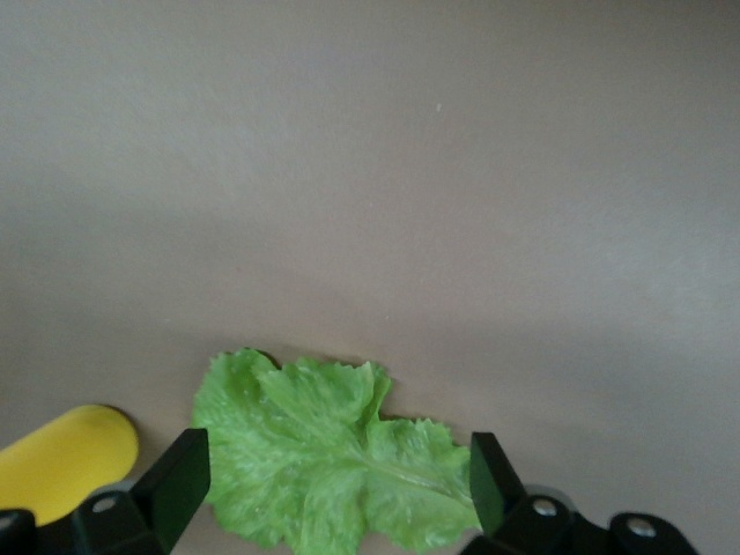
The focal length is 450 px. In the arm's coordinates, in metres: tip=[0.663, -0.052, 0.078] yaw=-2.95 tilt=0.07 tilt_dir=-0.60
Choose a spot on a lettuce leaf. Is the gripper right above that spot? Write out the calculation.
Lettuce leaf: pixel (312, 471)
Going straight down, the gripper lands at: (355, 390)
Error right in the image ~ -0.024 m
Error up in the image ~ -0.047 m
Image right, in the arm's axes = (cos(yaw), sin(yaw)) = (cos(-2.95), sin(-2.95)) = (-0.982, -0.190)
Image up, in the arm's axes = (-sin(yaw), cos(yaw)) = (0.190, -0.982)
Move = error right * image right + error up * image up = -0.024 * (-0.982, -0.190) + (-0.047) * (0.190, -0.982) = (0.015, 0.051) m
New position = tip + move = (0.663, -0.052) + (0.015, 0.051) = (0.678, -0.001) m
Distance to move = sqrt(0.015**2 + 0.051**2) = 0.053 m
Lined up (within 0.02 m)? 0.053 >= 0.02, so no
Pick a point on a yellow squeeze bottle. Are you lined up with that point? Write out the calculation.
Yellow squeeze bottle: pixel (83, 451)
Going straight down, the gripper lands at: (355, 390)
Error right in the image ~ -0.130 m
Error up in the image ~ -0.025 m
Image right, in the arm's axes = (cos(yaw), sin(yaw)) = (cos(-2.95), sin(-2.95)) = (-0.982, -0.190)
Image up, in the arm's axes = (-sin(yaw), cos(yaw)) = (0.190, -0.982)
Move = error right * image right + error up * image up = -0.130 * (-0.982, -0.190) + (-0.025) * (0.190, -0.982) = (0.123, 0.049) m
New position = tip + move = (0.663, -0.052) + (0.123, 0.049) = (0.786, -0.003) m
Distance to move = sqrt(0.123**2 + 0.049**2) = 0.132 m
Lined up (within 0.02 m)? 0.132 >= 0.02, so no
